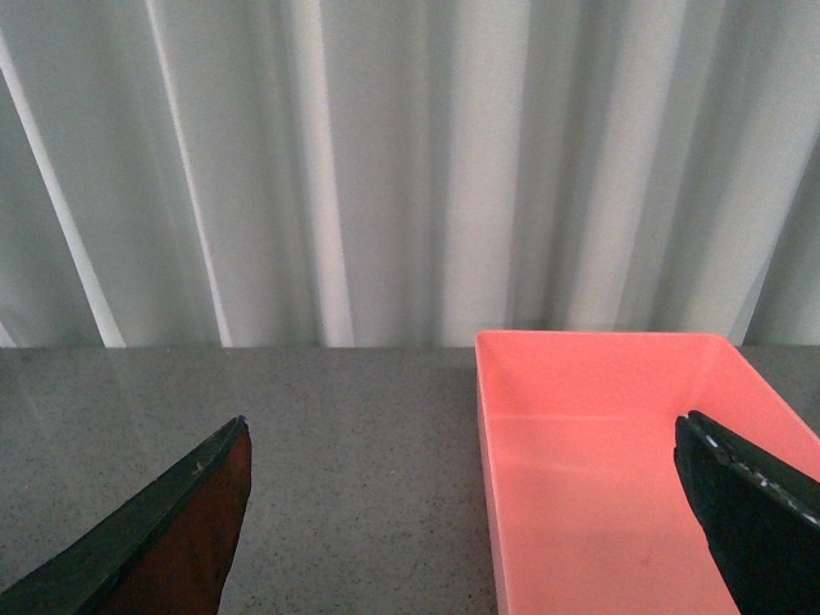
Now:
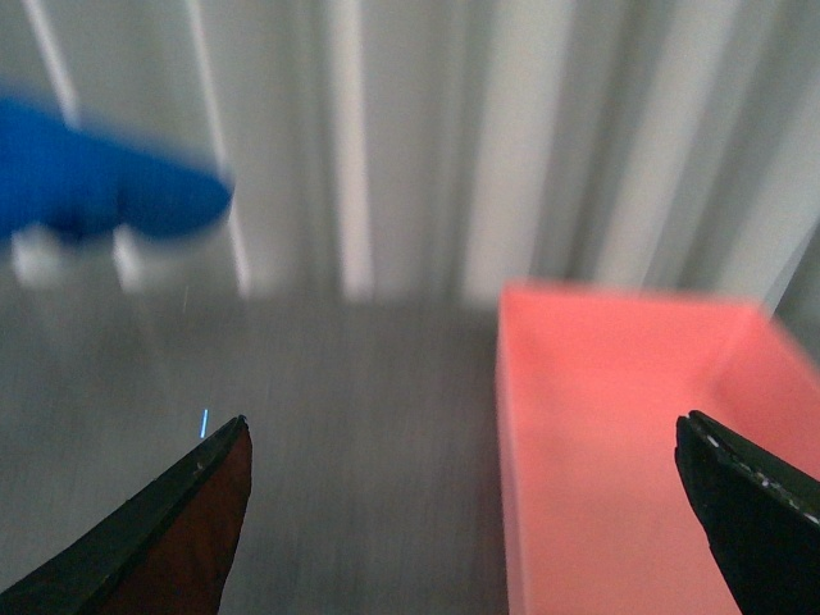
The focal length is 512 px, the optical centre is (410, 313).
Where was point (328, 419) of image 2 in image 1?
[313, 470]
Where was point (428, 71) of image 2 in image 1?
[395, 132]
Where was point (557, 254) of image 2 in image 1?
[530, 296]
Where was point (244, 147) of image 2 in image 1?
[223, 210]
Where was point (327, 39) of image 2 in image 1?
[299, 107]
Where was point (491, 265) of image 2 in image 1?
[467, 310]
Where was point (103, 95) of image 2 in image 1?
[86, 167]
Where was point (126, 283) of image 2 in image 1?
[108, 347]
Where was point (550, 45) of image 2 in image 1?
[505, 104]
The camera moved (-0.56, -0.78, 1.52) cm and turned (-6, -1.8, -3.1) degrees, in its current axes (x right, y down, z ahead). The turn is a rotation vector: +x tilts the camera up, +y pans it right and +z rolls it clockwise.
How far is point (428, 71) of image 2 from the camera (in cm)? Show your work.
In image 1: (395, 132)
Lens distortion: small
With the camera's turn undone = (395, 132) rotated by (6, 1.8, 3.1) degrees = (423, 69)
Disparity in x = 423 - 428 = -5 px, too small to triangulate
Depth ≈ 52.9 cm
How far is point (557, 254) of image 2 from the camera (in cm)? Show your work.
In image 1: (530, 296)
Lens distortion: small
With the camera's turn undone = (530, 296) rotated by (6, 1.8, 3.1) degrees = (550, 249)
Disparity in x = 550 - 557 = -7 px, too small to triangulate
Depth ≈ 65.8 cm
